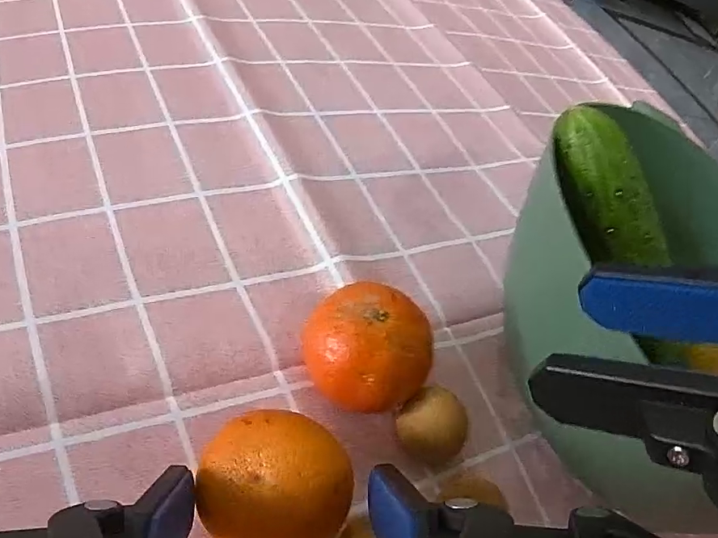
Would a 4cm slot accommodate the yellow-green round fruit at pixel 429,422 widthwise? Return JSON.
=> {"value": true}
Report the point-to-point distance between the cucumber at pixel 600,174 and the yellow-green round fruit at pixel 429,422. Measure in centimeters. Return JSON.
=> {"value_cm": 10.6}
